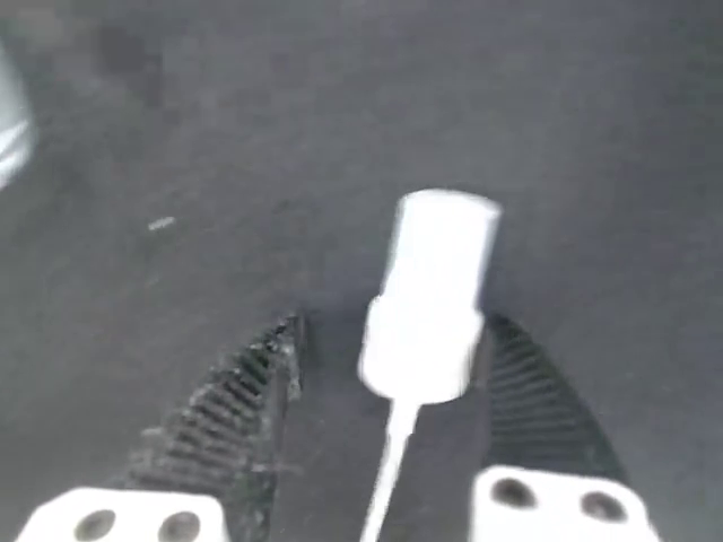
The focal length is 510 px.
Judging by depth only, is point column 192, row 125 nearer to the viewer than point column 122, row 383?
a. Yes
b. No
a. Yes

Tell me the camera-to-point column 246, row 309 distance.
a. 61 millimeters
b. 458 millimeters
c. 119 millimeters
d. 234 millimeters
c. 119 millimeters

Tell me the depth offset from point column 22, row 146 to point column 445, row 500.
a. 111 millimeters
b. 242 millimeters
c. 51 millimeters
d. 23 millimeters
c. 51 millimeters

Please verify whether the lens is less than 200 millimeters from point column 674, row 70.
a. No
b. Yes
b. Yes

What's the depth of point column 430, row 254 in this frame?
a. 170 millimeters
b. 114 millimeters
b. 114 millimeters

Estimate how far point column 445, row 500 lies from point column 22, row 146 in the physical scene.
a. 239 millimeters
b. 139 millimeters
b. 139 millimeters

